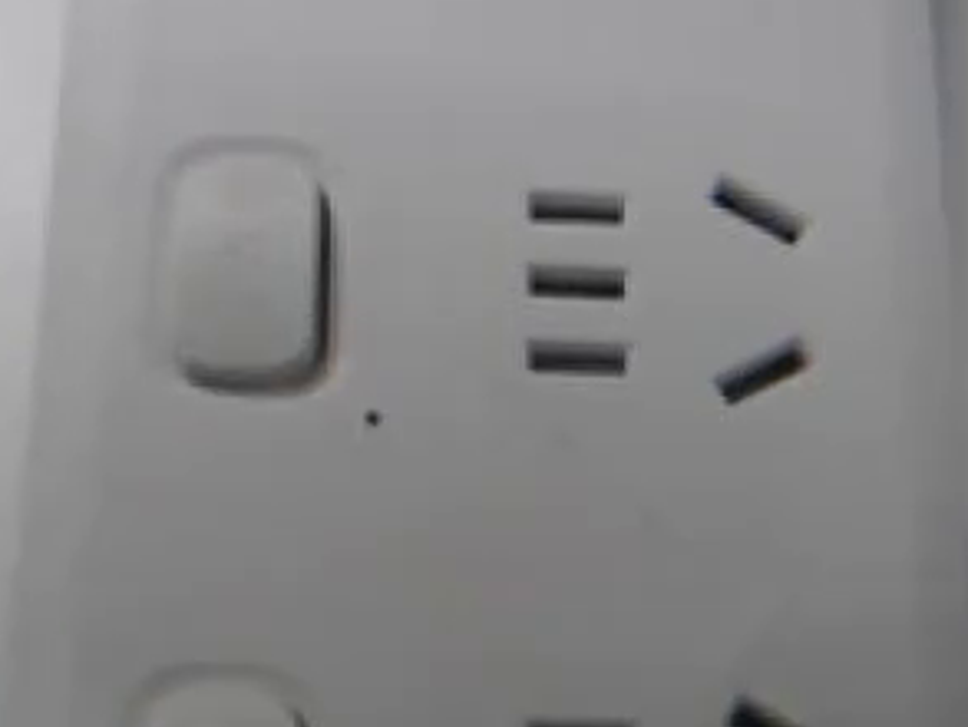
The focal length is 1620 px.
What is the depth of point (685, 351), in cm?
11.7
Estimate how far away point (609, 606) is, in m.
0.111
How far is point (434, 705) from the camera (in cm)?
10.9
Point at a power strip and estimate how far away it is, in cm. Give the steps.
Location: (493, 570)
Opposite edges: (18, 594), (963, 594)
Span in the image = 963 - 18 = 945 px
Actual span ~ 6.6 cm
Depth = focal length * actual span / span in the image = 1620 * 6.6 / 945 = 11.3 cm
